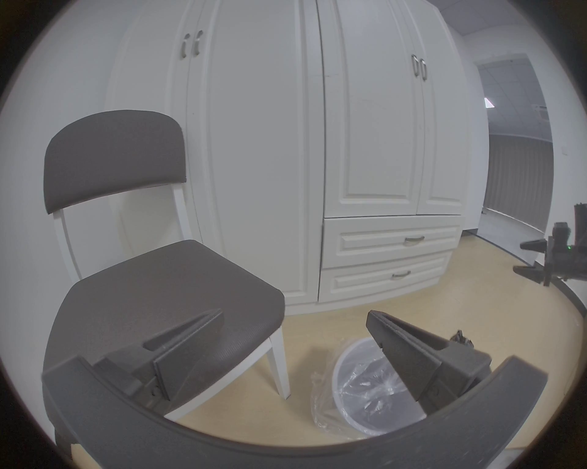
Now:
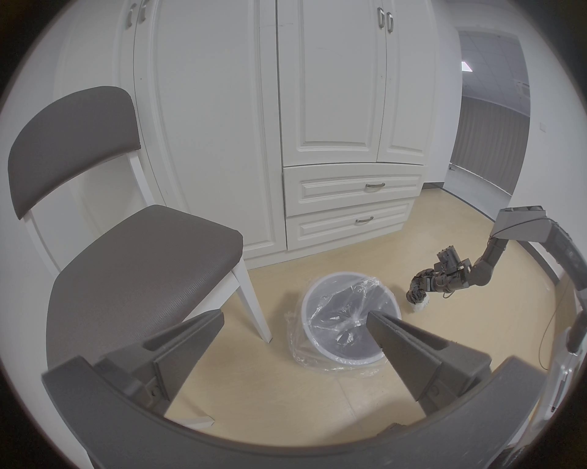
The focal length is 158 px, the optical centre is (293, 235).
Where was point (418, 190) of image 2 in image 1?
[456, 241]
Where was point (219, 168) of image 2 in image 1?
[261, 214]
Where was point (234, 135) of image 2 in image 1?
[279, 183]
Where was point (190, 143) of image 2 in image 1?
[234, 185]
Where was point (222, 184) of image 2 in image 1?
[261, 230]
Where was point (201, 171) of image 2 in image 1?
[242, 214]
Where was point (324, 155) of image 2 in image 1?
[365, 208]
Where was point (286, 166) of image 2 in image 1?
[327, 217]
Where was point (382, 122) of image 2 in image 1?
[421, 173]
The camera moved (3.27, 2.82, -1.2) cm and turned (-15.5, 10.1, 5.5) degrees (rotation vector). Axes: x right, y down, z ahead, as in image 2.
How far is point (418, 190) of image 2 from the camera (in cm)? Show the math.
Match in image 1: (456, 241)
Lens distortion: too large to triangulate
Estimated depth ≈ 73.9 cm
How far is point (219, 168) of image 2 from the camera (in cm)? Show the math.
Match in image 1: (261, 214)
Lens distortion: too large to triangulate
Estimated depth ≈ 42.6 cm
